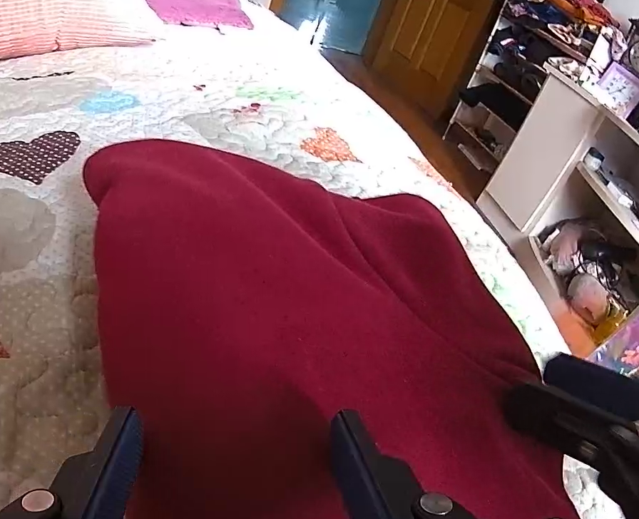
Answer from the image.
camera to the dark red garment at column 283, row 333 distance pls
=> The depth is 143 mm.
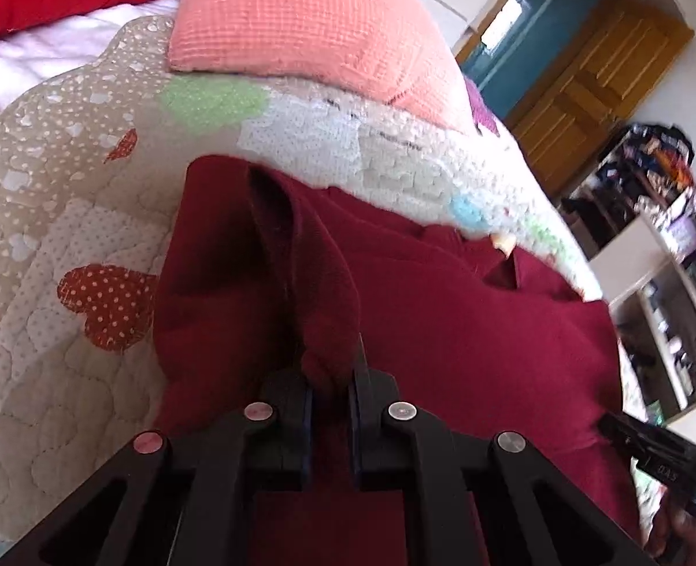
camera to the wooden door at column 590, row 73 distance pls
=> The depth is 1959 mm.
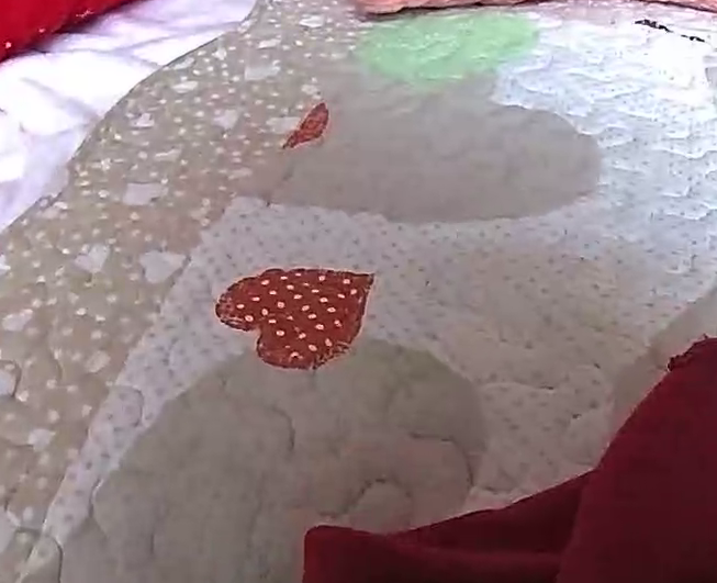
camera to point column 502, row 450 distance pls
=> The depth is 152 mm.
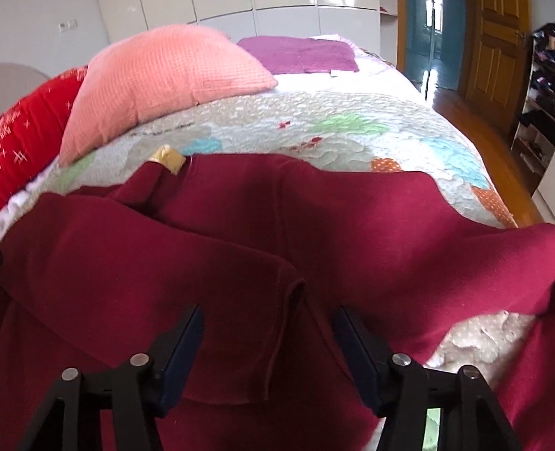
camera to the purple towel at column 300, row 53 distance pls
=> The depth is 536 mm.
